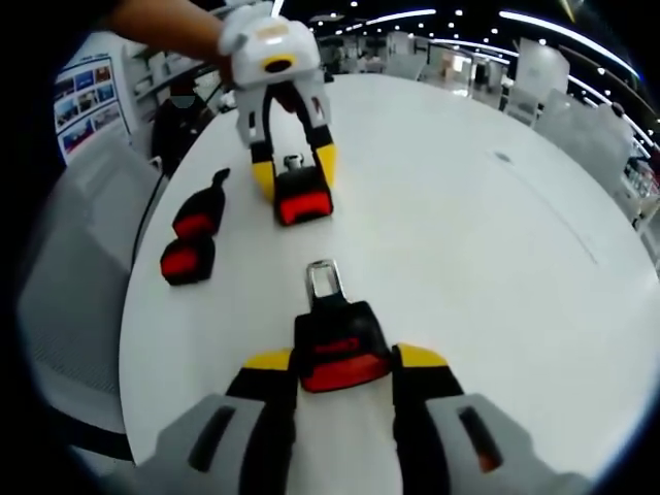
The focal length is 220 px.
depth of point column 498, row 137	36.8 cm.
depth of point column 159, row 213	25.1 cm.
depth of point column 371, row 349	10.0 cm.
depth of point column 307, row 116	18.4 cm.
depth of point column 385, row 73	126.2 cm.
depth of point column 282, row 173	22.0 cm.
